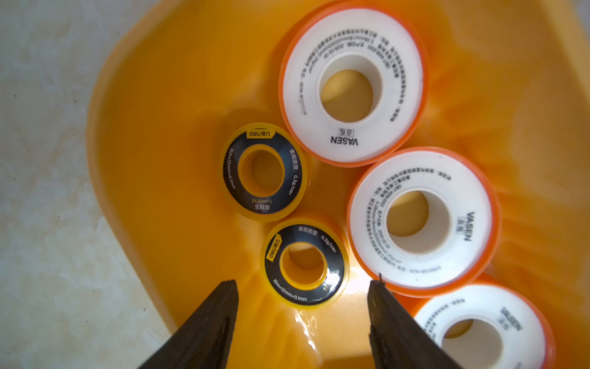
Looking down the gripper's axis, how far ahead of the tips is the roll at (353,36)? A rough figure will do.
5 cm

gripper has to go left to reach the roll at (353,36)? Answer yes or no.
no

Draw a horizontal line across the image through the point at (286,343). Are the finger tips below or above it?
above

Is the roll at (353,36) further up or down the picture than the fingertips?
up

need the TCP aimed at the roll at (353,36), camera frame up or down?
up

